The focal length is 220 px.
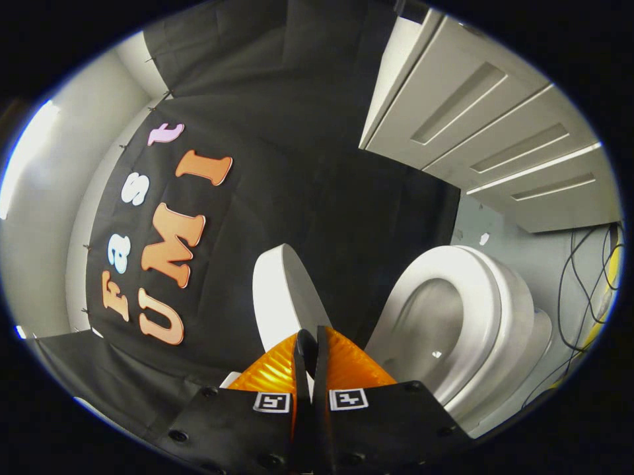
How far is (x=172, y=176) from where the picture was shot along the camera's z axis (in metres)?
0.909

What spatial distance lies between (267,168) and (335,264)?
573 millimetres

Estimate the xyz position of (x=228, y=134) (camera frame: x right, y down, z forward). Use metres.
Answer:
(-0.460, -0.626, 0.952)

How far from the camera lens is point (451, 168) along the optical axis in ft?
1.085

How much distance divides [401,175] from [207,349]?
135.1 centimetres

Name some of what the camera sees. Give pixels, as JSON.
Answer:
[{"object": "white toilet lid", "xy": [281, 297]}, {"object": "open bowl", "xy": [430, 323]}, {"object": "white toilet seat", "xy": [493, 297]}, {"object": "white panelled door", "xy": [476, 132]}]

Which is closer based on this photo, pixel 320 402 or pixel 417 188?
pixel 320 402

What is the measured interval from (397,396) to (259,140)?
1.129 m

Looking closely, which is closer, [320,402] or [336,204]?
[320,402]

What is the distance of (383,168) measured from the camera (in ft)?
3.042

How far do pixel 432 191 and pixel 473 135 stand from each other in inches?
31.01

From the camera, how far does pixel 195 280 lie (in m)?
0.844

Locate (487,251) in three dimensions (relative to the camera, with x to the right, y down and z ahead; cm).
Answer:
(63.7, 4.9, 62.6)

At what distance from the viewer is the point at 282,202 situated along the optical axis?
0.896m

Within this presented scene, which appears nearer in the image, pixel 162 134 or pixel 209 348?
pixel 209 348

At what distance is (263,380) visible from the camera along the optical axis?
80mm

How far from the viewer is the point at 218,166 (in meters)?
0.922

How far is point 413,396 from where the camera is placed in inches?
2.22
